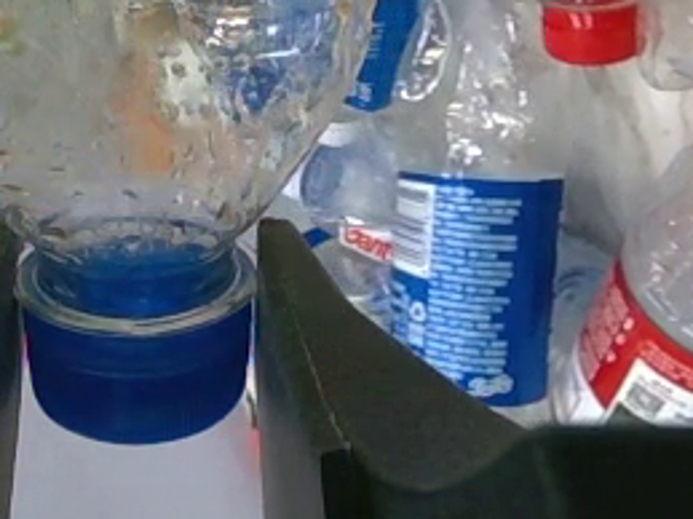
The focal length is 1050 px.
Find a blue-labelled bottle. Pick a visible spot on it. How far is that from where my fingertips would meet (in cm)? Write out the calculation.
Where the fingertips would meet: pixel (143, 245), depth ~ 14.9 cm
Blue-labelled bottle: pixel (482, 97), depth ~ 35.9 cm
Ahead = object depth - fingertip depth = 35.9 - 14.9 = 21.0 cm
Right of the fingertips ~ 10.7 cm
Down from the fingertips ~ -2.4 cm
Straight-line distance = sqrt(ahead**2 + right**2 + down**2) = sqrt(21.0**2 + 10.7**2 + (-2.4)**2) = 23.7 cm
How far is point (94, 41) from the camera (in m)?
0.100
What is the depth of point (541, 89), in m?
0.362
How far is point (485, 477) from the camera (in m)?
0.042
